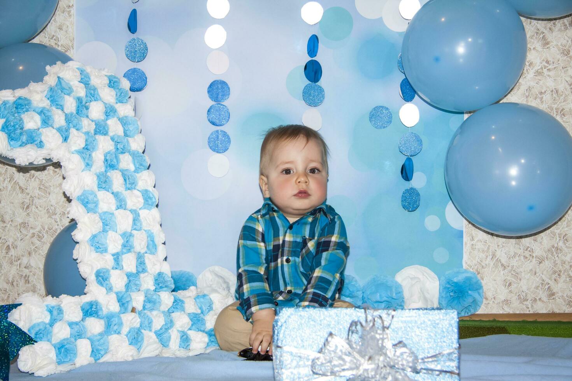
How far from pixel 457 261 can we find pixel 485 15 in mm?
1113

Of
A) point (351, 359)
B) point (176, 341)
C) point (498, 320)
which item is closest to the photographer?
point (351, 359)

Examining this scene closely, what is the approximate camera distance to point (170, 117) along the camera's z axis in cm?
235

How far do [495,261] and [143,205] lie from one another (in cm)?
165

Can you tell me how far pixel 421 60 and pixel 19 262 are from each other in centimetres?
205

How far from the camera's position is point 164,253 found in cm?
204

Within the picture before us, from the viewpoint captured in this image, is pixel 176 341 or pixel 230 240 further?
pixel 230 240

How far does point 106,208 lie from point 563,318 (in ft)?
6.70

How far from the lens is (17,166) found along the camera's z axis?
236 centimetres

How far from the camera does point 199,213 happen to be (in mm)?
2354

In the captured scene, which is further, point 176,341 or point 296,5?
point 296,5

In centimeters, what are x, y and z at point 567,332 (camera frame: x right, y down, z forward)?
(109, 55, 193)

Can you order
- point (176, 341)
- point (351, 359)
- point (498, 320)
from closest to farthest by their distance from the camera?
point (351, 359) < point (176, 341) < point (498, 320)

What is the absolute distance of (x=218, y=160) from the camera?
2.35m

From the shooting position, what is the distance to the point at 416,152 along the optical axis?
2.34m

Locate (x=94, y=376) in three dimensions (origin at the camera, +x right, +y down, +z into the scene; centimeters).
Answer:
(-57, 56, 148)

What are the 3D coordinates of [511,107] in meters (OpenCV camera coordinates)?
(0.92, -0.34, 2.01)

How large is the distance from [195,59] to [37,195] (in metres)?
0.99

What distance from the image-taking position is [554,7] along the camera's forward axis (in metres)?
2.08

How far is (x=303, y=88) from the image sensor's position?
2354 millimetres

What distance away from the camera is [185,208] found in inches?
92.7

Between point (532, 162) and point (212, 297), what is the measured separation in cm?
137

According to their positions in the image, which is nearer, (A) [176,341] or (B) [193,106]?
(A) [176,341]
